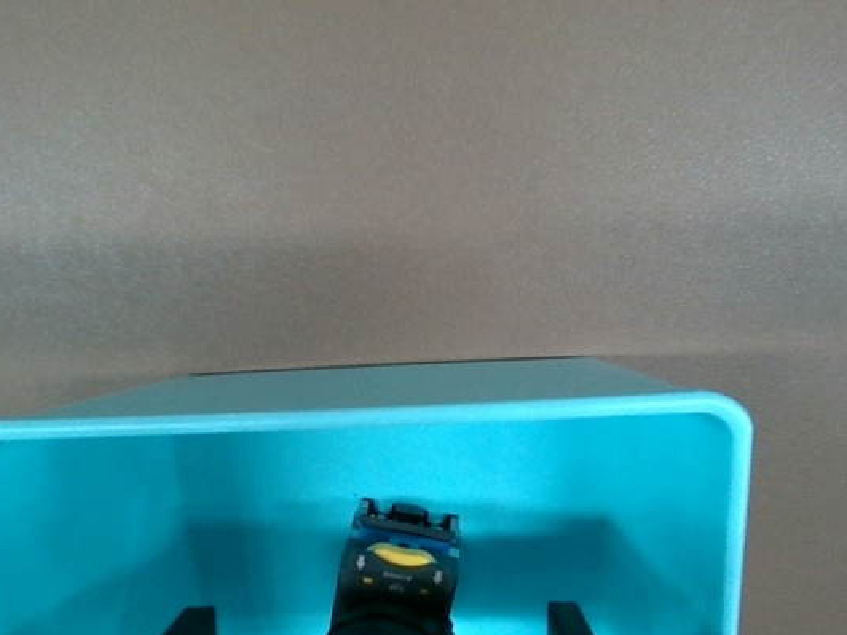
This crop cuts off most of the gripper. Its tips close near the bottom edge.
Determine whether the yellow button at (402, 557) is within 7 cm of the end-effector fingertips. (Y/N)
Y
how much do we translate the arm in the plane perpendicular to the gripper's axis to target the blue bin at (107, 514)
[cm]
left 6.9 cm; up 3.2 cm
I'd like the distance from the camera to the blue bin at (107, 514). [cm]
15.4 cm
